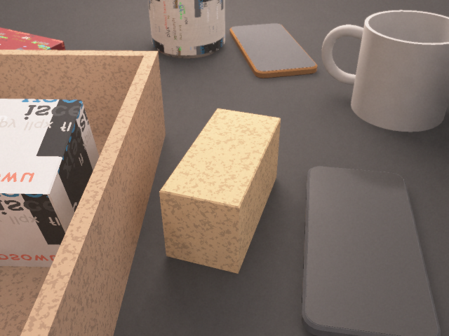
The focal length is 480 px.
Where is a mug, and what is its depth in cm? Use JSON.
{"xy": [397, 69], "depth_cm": 38.3}
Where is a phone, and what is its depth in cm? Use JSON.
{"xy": [271, 51], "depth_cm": 53.6}
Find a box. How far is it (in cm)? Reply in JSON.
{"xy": [221, 190], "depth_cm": 26.3}
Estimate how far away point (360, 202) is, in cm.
32.1
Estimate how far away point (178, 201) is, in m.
0.26
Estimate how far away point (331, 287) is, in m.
0.26
